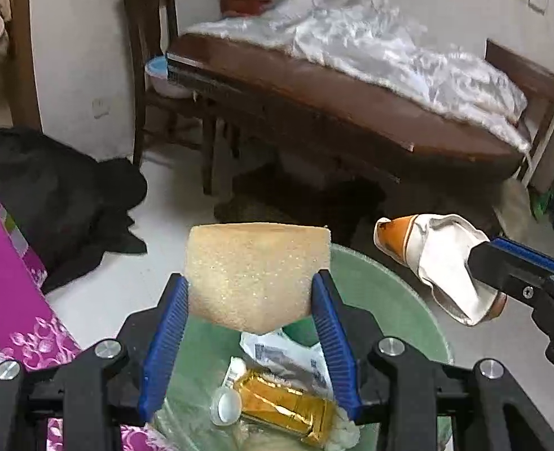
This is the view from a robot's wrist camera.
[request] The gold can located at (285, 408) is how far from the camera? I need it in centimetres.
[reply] Maybe 30.0cm.
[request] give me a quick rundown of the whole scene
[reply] A gripper with blue fingertips holds a tan object over a round green bin that has some trash in it, and a second gripper on the right holds a crumpled, cup-like item. Behind them is a dark wooden table with clear plastic on top and a wooden chair. Dark fabric and a bright patterned cloth are on the left.
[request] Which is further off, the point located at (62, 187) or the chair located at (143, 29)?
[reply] The more distant is the chair.
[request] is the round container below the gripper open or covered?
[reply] It's open at the top.
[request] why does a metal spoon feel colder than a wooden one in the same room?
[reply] Metal conducts heat away from your hand faster than wood does.
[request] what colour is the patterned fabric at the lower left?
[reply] It's magenta-purple with a pale pattern.
